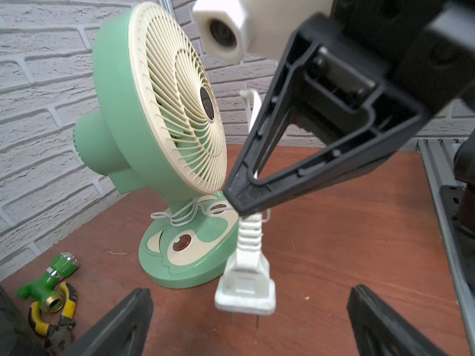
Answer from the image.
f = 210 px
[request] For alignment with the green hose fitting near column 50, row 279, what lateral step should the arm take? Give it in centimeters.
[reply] 34 cm to the left
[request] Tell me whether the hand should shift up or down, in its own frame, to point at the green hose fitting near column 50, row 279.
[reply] down
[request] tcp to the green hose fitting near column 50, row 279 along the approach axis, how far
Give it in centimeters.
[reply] 17 cm
